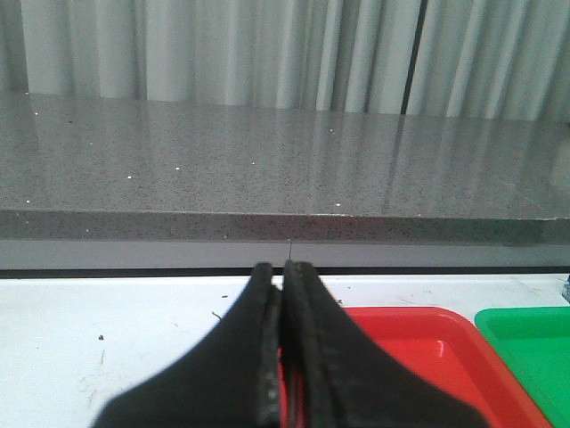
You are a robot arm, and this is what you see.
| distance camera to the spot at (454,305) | 57 centimetres |
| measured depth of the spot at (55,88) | 109 centimetres |
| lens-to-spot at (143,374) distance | 43 centimetres |
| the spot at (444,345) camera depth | 49 centimetres |
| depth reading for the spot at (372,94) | 123 centimetres |
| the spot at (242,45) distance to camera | 112 centimetres |
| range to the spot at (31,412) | 38 centimetres |
